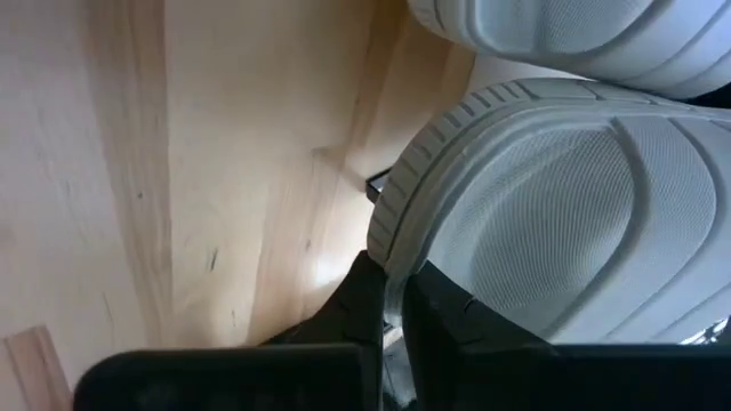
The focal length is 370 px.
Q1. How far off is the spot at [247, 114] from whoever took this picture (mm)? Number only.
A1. 142

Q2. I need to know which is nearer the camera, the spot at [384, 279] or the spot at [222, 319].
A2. spot at [384, 279]

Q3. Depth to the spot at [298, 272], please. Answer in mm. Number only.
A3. 229

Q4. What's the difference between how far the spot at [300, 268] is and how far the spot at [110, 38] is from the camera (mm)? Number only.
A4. 130

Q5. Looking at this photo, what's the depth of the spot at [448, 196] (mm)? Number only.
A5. 91

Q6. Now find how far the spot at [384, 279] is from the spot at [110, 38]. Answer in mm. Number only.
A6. 97

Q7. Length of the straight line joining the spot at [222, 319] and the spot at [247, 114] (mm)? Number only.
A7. 122

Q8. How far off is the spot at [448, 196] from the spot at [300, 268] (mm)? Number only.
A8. 157

